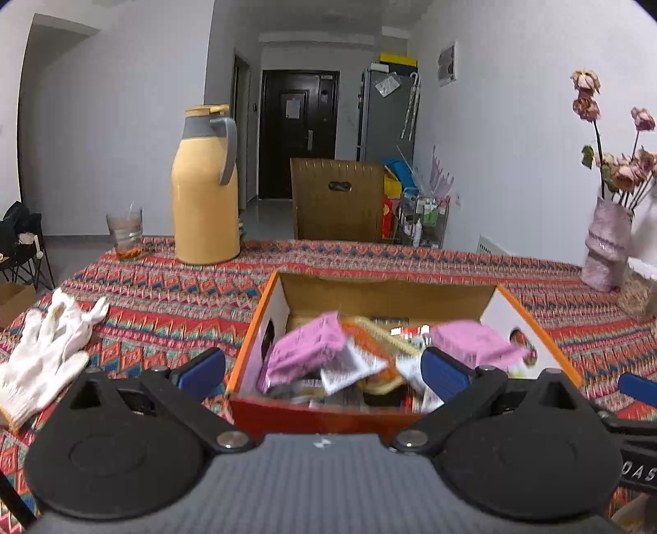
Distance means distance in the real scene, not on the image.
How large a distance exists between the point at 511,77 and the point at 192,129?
149.5cm

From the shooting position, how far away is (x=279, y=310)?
14.90 inches

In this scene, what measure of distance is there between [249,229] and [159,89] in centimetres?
180.8

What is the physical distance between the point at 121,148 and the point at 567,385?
10.804 ft

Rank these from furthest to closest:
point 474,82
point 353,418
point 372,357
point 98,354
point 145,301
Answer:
1. point 474,82
2. point 145,301
3. point 98,354
4. point 372,357
5. point 353,418

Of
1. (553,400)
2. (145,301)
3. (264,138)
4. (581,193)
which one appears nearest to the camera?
(553,400)

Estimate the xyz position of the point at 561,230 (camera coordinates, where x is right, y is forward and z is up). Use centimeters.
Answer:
(88.8, 88.6, 16.6)

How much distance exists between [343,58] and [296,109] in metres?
1.112

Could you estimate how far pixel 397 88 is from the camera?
2.589 m

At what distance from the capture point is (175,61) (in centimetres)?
203.0

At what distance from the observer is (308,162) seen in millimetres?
1151

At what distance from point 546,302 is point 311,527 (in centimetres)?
65.0

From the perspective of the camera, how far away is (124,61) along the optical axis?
6.363ft

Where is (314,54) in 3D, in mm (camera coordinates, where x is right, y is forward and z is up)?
(-148, 3793, 3343)

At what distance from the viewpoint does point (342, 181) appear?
3.917 ft

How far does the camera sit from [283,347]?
0.289 m

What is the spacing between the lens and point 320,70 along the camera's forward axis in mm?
3944

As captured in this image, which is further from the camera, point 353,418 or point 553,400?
point 353,418

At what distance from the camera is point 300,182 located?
114.7 cm

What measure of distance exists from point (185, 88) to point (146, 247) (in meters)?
2.340

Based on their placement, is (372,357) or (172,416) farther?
(372,357)

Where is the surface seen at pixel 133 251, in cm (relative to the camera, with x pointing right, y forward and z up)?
(-41.2, 57.2, 5.1)

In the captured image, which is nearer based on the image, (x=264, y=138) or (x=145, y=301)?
(x=145, y=301)
